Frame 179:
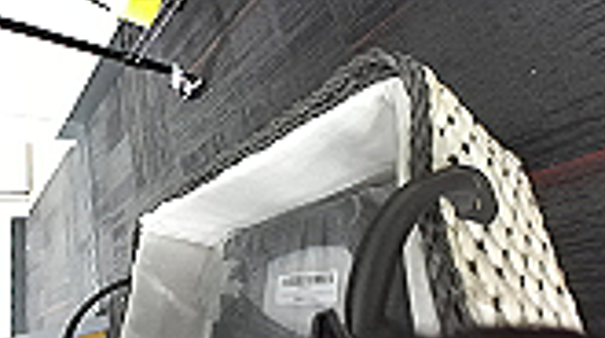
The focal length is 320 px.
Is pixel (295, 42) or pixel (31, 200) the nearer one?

Pixel (295, 42).

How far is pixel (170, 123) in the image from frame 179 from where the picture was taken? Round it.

106 cm.

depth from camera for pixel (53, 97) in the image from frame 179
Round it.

137 cm.

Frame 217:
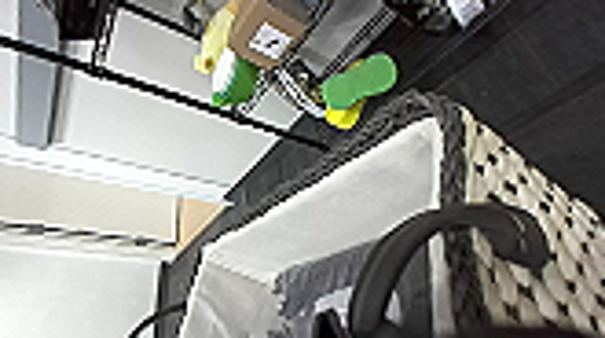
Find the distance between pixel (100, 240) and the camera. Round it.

272 cm.

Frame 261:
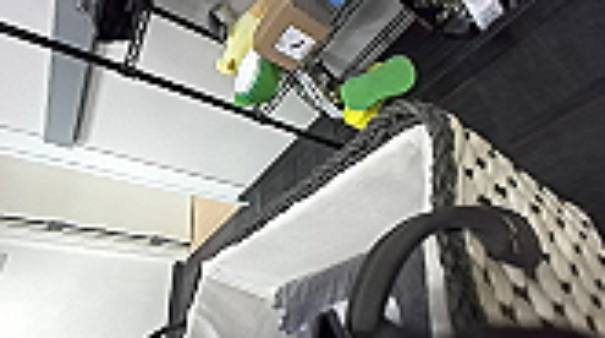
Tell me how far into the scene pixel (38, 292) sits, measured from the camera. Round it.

239 cm.

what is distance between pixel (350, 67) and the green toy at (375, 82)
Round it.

39 cm.

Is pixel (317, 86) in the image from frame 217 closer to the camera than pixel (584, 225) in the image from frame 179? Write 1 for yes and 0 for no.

0

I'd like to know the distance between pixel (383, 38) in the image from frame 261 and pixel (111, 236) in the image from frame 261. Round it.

272 cm.

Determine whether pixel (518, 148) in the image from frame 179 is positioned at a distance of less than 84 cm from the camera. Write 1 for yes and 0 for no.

1

